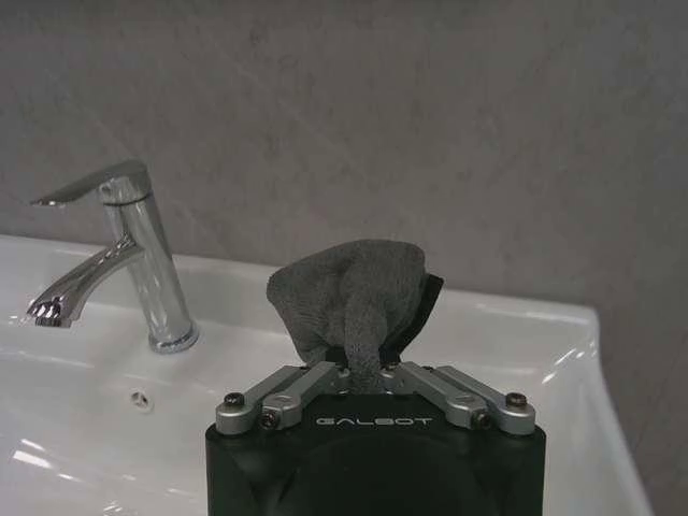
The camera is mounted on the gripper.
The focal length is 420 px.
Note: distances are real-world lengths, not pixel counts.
The segment joining the spot at pixel (x=543, y=311) and the spot at pixel (x=612, y=130) has a length of 0.156 m.
From the spot at pixel (x=613, y=154) to the spot at pixel (x=114, y=468) it is 0.530 m.
The spot at pixel (x=612, y=130) appears at a camera distance of 0.307 m.
